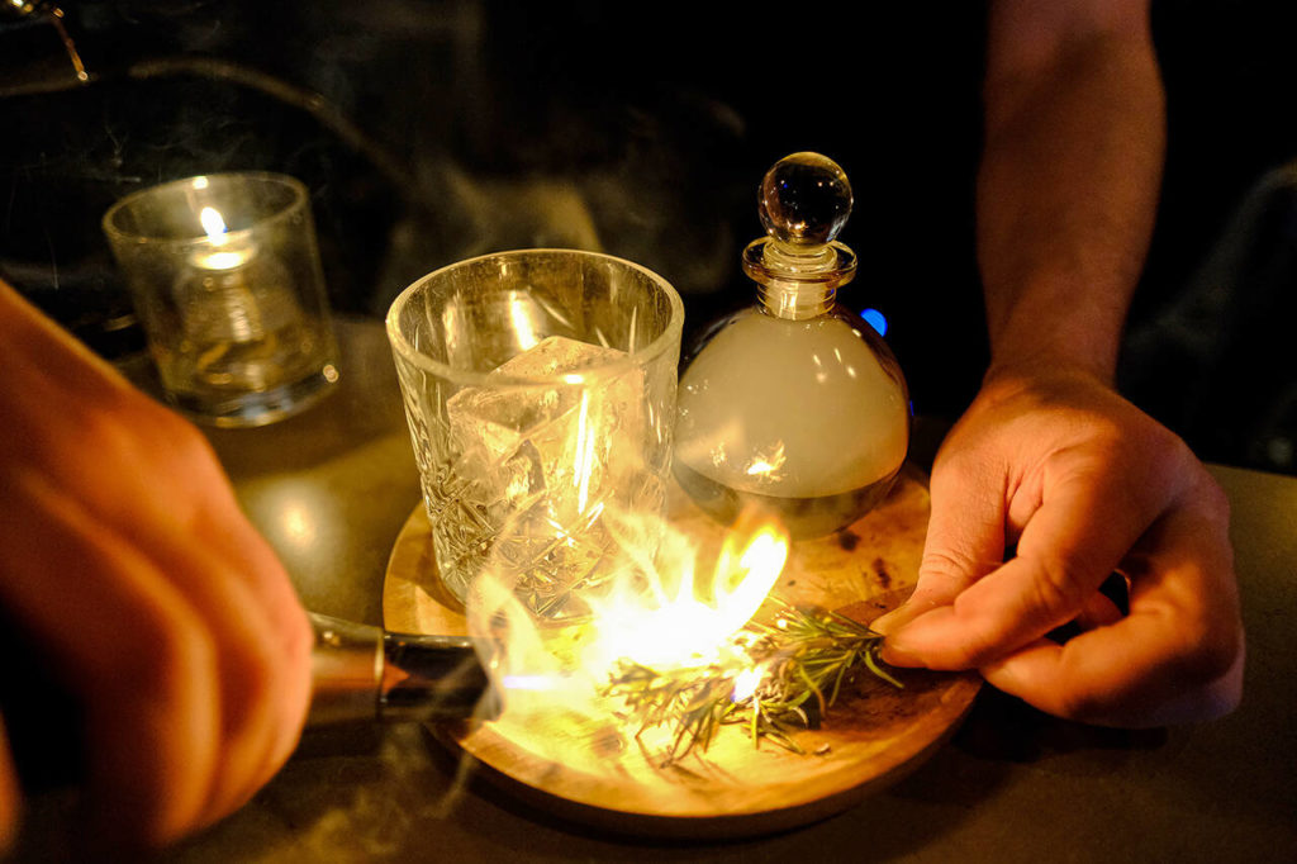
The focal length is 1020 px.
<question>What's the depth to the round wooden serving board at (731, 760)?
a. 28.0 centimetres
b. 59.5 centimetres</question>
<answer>a</answer>
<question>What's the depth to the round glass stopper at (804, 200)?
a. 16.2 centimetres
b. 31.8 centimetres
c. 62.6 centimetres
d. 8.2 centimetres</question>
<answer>b</answer>
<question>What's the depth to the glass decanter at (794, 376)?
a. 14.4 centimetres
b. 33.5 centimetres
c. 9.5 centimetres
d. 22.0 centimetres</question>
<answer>b</answer>
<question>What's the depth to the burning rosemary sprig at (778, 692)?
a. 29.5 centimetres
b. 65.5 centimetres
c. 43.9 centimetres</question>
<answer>a</answer>
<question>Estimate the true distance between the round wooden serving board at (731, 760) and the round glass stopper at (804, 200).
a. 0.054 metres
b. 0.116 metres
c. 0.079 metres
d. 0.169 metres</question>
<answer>d</answer>
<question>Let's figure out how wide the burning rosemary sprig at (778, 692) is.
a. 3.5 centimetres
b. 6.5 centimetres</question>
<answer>a</answer>
